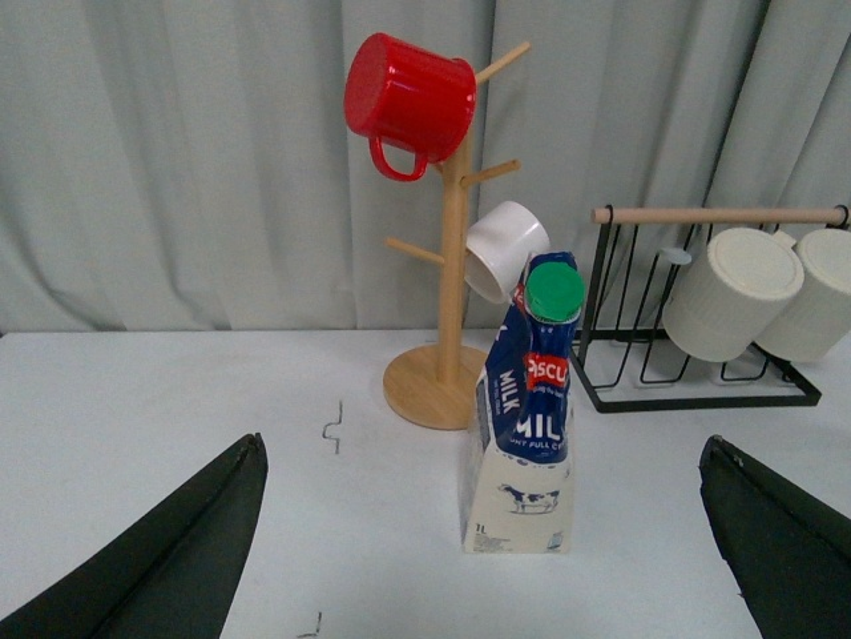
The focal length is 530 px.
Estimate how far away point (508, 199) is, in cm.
51.3
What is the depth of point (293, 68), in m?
0.438
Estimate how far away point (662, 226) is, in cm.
53.0
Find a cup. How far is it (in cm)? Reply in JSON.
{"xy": [408, 99], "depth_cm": 33.4}
